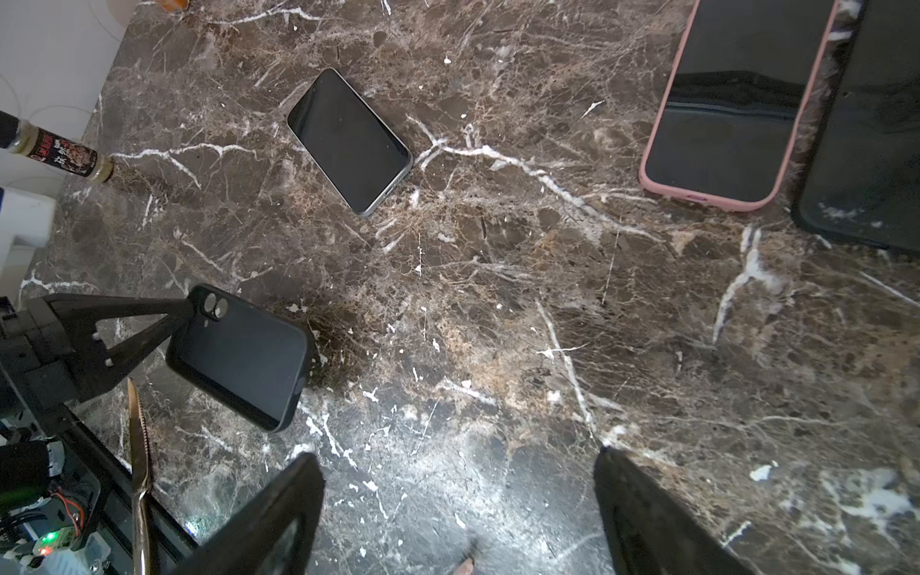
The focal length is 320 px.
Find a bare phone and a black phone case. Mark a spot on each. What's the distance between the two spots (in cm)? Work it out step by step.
Bare phone: pixel (362, 158), depth ≈ 29.0 cm
Black phone case: pixel (247, 350), depth ≈ 25.6 cm
Difference in the image plane ≈ 17.5 cm
Depth difference = 29.0 - 25.6 = 3.4 cm
Straight-line distance = √(difference in the image plane² + depth difference²) = √(17.5² + 3.4²) = 17.8 cm
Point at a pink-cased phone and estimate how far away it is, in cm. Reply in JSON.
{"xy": [730, 204], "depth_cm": 19.3}
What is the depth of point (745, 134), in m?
0.194
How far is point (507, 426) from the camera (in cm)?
22.1
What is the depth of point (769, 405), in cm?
17.9
